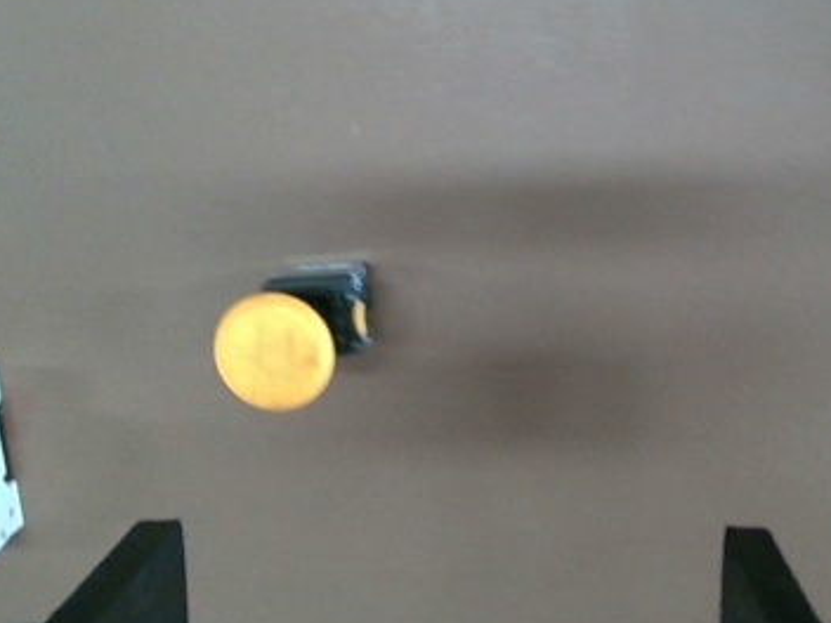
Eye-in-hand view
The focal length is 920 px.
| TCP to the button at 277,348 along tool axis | 13.2 cm |
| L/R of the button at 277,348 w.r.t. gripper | Left |
